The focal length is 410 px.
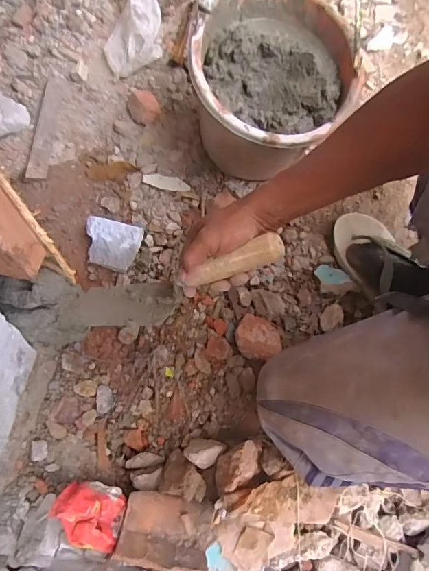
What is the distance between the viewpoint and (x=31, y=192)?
719mm

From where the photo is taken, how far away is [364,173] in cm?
41.3

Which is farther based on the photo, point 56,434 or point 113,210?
point 113,210

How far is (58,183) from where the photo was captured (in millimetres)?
736

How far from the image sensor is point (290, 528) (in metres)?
0.543

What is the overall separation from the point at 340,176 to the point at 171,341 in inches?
13.89

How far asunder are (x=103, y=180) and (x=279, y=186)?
402 mm

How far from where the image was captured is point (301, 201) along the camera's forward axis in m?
0.440

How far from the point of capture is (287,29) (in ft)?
2.177

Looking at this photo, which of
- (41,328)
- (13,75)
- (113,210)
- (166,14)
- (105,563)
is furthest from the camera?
(166,14)

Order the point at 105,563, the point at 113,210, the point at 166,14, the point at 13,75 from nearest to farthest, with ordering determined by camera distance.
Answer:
the point at 105,563 < the point at 113,210 < the point at 13,75 < the point at 166,14

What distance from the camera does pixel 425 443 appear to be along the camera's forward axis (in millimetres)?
415

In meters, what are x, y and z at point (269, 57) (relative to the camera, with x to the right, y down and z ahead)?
(0.084, -0.350, 0.651)

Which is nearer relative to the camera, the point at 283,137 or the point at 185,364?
the point at 283,137

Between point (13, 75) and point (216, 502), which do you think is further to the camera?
point (13, 75)

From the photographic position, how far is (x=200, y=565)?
1.639 ft

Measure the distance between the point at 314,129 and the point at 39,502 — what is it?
61.9 centimetres

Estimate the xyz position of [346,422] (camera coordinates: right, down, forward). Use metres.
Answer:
(0.150, 0.157, 0.465)

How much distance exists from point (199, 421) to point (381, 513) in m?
0.292

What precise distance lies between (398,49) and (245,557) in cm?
97.9

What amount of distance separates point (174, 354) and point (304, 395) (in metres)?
0.223

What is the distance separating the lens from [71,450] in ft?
1.865

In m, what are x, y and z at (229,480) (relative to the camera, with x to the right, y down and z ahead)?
(0.020, 0.260, 0.541)
